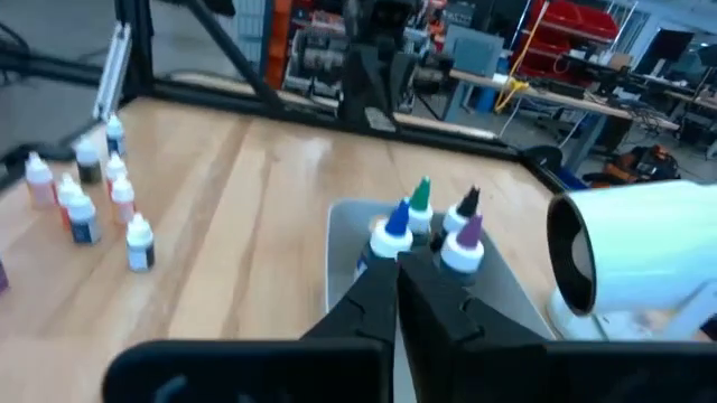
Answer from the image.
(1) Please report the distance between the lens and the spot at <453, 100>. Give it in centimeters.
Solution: Estimated at 247.2 cm.
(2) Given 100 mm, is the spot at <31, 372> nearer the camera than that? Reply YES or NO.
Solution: NO
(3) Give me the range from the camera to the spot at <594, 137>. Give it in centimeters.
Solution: The spot at <594, 137> sits about 286.0 cm away.
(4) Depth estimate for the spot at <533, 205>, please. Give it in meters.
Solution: Estimated at 0.588 m.
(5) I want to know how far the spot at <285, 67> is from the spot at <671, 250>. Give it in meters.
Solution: roughly 2.380 m
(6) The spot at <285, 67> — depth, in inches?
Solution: It's 92.2 in away.
